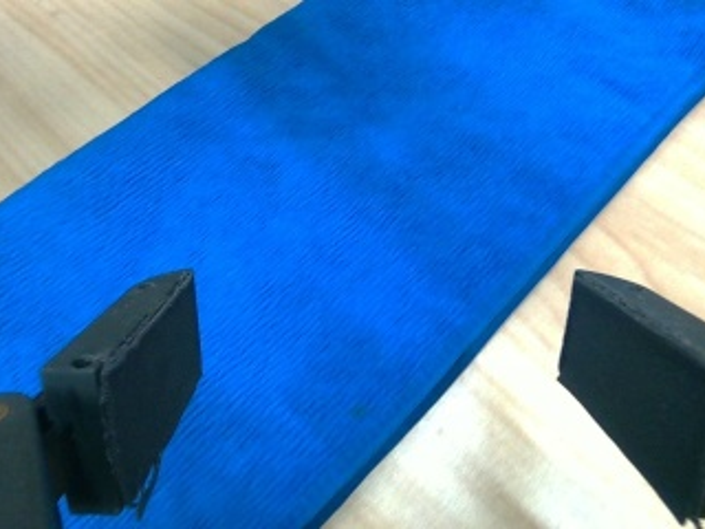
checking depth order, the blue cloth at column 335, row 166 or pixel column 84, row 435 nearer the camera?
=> pixel column 84, row 435
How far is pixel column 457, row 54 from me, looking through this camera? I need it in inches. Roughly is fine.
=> approximately 8 inches
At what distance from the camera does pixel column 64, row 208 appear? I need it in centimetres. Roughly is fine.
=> approximately 16 centimetres
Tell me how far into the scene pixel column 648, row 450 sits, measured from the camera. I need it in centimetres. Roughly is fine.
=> approximately 7 centimetres
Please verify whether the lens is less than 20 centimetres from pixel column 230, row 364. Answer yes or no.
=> yes
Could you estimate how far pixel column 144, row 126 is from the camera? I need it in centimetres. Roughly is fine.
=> approximately 17 centimetres
